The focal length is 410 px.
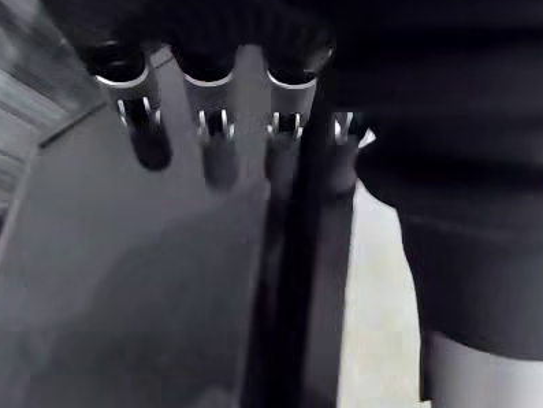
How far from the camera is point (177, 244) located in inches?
7.39

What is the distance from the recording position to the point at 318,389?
0.118 meters

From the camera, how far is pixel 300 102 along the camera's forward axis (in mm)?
134

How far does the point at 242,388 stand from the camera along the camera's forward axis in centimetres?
13.1

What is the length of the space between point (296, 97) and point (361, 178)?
0.068m

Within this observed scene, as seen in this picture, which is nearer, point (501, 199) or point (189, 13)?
point (501, 199)

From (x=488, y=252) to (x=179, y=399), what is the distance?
0.130m

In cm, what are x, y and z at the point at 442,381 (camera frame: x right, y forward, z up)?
(3.2, 7.4, -3.4)

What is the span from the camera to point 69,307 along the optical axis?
0.795 ft

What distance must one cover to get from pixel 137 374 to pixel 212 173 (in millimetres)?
91

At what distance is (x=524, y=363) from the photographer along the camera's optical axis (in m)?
0.062

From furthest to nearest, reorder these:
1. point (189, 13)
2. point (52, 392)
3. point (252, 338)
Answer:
1. point (52, 392)
2. point (252, 338)
3. point (189, 13)

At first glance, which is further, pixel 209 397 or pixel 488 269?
pixel 209 397

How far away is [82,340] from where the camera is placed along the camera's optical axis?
0.216 metres

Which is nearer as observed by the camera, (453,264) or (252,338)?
(453,264)

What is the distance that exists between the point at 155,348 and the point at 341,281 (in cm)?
8.8

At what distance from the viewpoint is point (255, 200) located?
16.1cm

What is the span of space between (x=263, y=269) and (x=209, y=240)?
36mm

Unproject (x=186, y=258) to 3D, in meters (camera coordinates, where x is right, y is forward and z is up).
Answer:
(-0.036, 0.178, -0.023)

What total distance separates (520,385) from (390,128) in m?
0.048

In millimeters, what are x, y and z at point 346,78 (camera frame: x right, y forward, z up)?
(11, 63, 19)

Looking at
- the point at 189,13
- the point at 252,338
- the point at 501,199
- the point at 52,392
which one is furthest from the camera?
the point at 52,392

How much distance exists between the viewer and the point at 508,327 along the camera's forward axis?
0.061m
